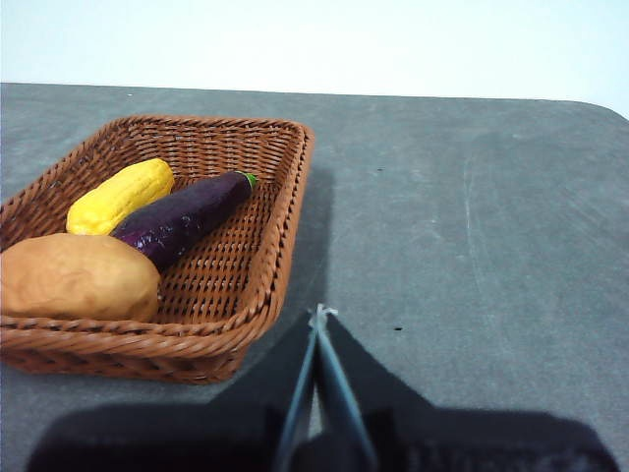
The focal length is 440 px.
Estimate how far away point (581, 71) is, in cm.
68.1
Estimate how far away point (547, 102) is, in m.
0.706
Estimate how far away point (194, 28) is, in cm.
67.2
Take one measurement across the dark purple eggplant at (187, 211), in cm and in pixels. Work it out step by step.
Physical size ≈ 4.1 cm
Edges: (172, 192), (206, 234)
Apparent size = √((206 − 172)² + (234 − 192)²) = 54 px
